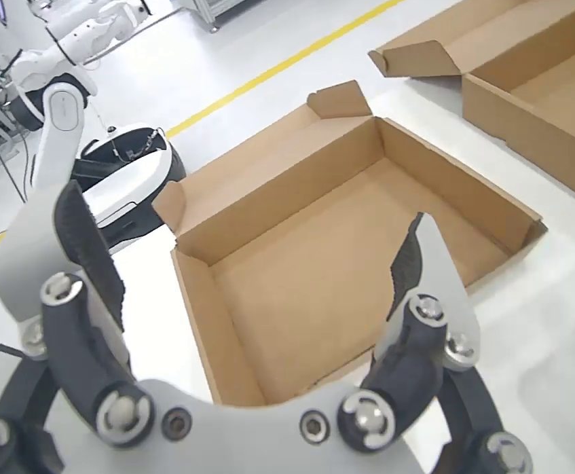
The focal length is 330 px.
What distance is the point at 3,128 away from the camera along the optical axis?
2.86 meters

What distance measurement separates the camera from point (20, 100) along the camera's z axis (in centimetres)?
103.6

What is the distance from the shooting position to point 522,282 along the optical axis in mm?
335

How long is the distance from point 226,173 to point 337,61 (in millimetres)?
1596

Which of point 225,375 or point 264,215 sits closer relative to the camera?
point 225,375

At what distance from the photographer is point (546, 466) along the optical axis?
26.3 centimetres

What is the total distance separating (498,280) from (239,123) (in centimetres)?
170.5

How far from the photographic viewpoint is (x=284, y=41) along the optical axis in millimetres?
2152

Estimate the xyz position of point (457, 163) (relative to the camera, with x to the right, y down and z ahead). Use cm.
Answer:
(17.3, -7.6, 34.6)

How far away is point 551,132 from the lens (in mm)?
344

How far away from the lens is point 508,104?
0.37m

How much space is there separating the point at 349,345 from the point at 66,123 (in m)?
1.30

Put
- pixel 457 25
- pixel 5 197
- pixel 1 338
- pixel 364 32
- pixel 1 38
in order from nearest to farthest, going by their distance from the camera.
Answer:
1. pixel 457 25
2. pixel 1 38
3. pixel 1 338
4. pixel 364 32
5. pixel 5 197

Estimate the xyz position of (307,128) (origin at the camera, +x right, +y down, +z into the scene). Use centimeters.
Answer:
(3.8, -20.5, 60.4)

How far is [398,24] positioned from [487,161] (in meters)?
1.91

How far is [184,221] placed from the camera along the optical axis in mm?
458

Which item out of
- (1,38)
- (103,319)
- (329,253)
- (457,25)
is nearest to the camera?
(103,319)

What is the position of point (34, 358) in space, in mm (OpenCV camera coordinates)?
(-62, 31, 75)

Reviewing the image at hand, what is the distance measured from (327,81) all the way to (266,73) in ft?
1.51

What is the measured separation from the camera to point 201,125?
192.5cm

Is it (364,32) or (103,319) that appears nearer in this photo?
(103,319)

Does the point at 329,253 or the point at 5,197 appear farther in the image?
the point at 5,197

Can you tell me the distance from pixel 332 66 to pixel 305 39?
439mm
